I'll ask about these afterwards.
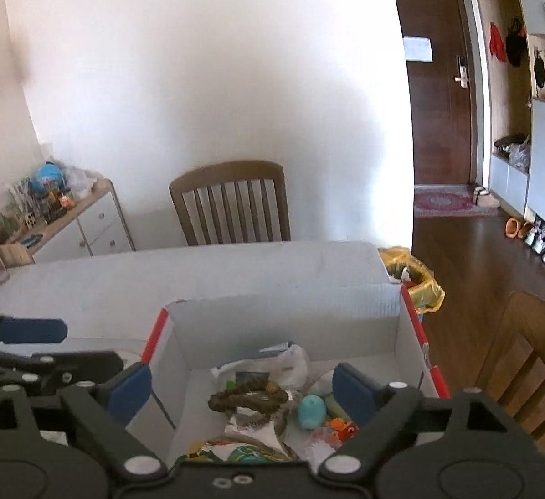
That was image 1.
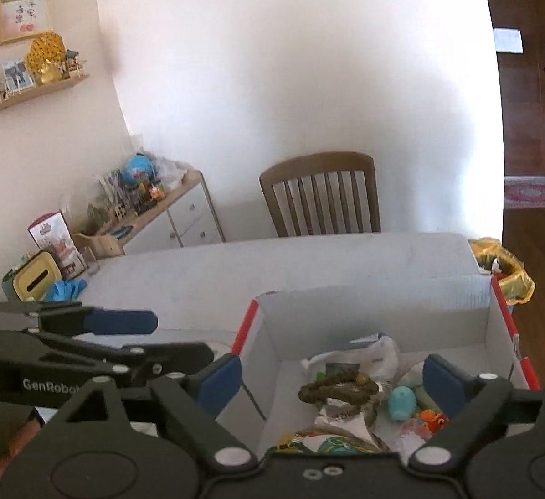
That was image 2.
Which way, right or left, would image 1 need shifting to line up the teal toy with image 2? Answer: right
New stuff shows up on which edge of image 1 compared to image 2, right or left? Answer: right
